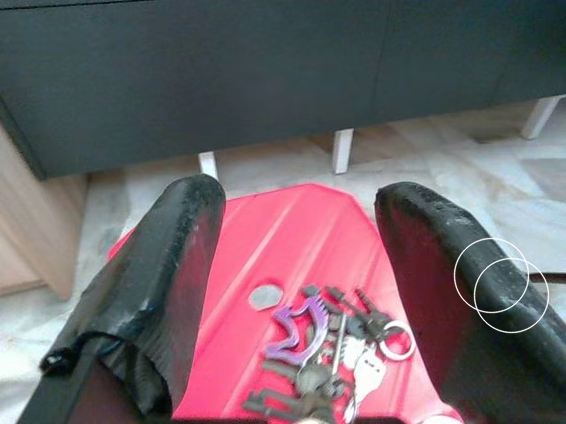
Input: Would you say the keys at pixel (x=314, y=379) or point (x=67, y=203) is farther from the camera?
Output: Point (x=67, y=203)
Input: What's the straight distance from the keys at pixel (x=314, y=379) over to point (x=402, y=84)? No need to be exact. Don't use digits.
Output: Eighty-one centimetres
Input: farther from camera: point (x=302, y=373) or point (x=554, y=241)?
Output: Point (x=554, y=241)
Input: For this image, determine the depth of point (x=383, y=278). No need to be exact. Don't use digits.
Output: Thirty-two centimetres
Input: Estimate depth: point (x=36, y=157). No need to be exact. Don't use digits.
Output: Seventy-five centimetres
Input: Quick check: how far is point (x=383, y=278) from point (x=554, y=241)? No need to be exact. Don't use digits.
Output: Eighty-nine centimetres
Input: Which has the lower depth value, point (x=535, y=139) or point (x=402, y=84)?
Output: Point (x=402, y=84)
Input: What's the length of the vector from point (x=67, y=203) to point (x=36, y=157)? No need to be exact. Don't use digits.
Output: Nineteen centimetres
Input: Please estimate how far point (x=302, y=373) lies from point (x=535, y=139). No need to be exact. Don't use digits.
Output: One hundred forty-one centimetres
